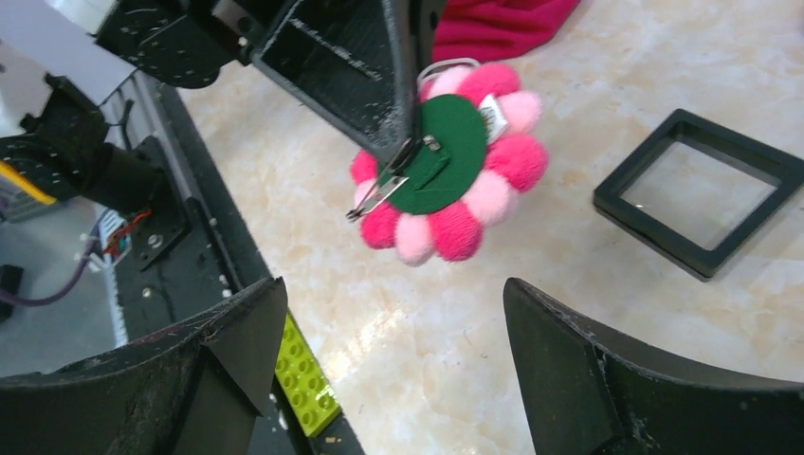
how far forward must the claw go to be level with the garment @ (x=489, y=30)
(Unit: meters) Digits only.
0.240

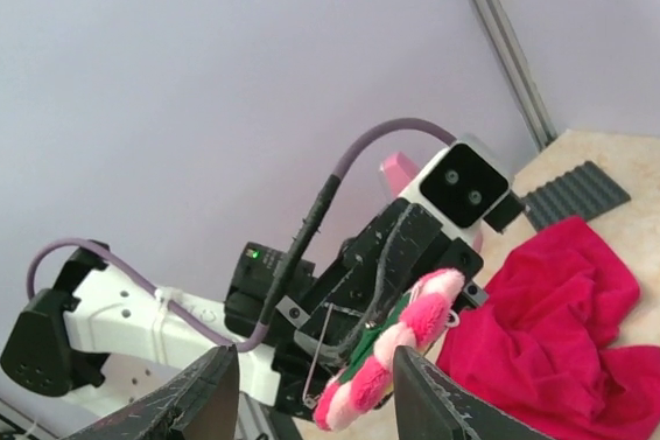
how far forward must the claw go to be level with the garment @ (x=529, y=356)
(Unit: meters) Digits only.
0.198

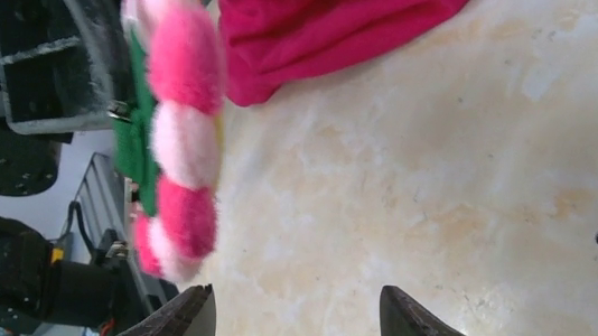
how far forward must the claw go to be level with the garment @ (x=318, y=12)
(Unit: meters) Digits only.
0.215

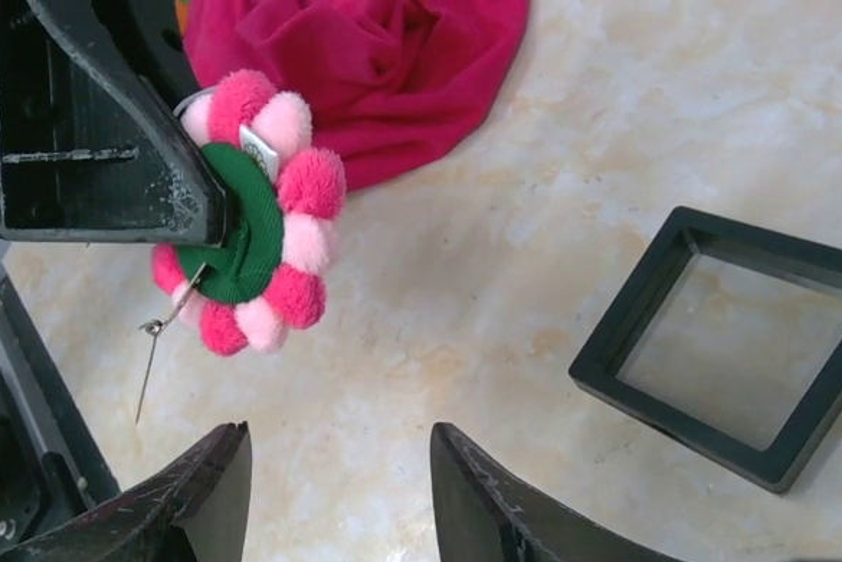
how far forward must the claw go to be level with the garment @ (x=392, y=64)
(Unit: meters) Digits only.
0.208

